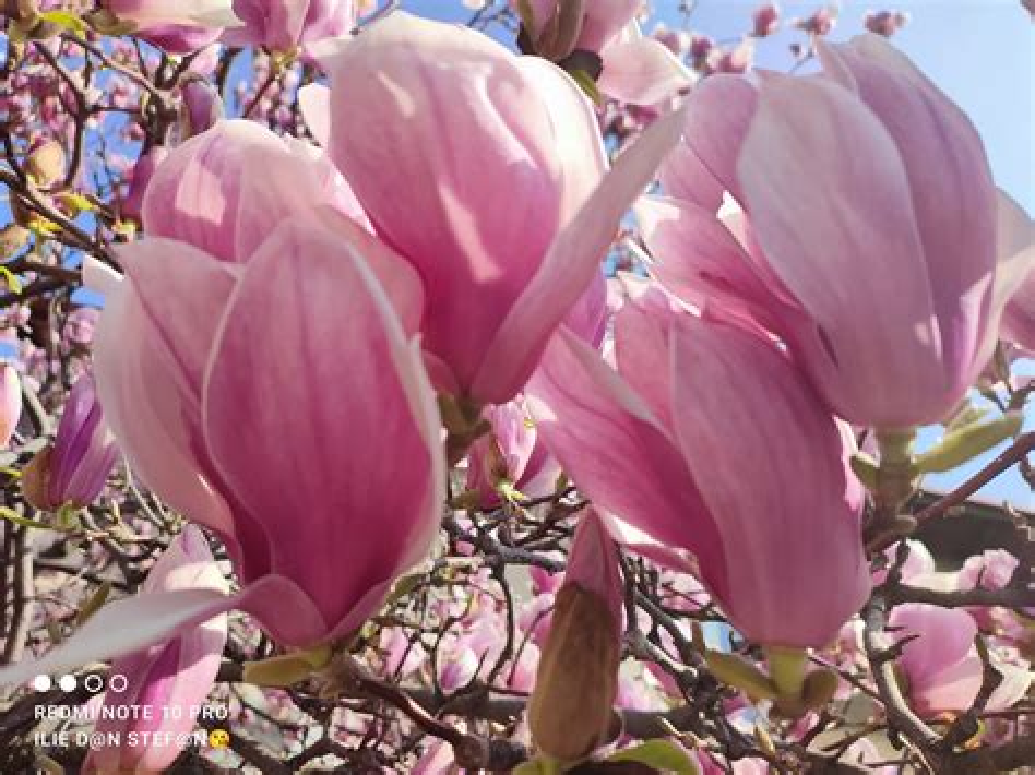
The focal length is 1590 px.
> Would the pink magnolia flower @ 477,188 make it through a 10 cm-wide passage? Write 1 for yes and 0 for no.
1
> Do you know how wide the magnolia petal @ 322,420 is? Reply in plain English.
The magnolia petal @ 322,420 is approximately 4 cm in width.
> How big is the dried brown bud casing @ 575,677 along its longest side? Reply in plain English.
The real-world length of the dried brown bud casing @ 575,677 comes to approximately 3 cm.
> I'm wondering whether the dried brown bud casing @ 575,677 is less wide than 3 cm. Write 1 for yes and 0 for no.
1
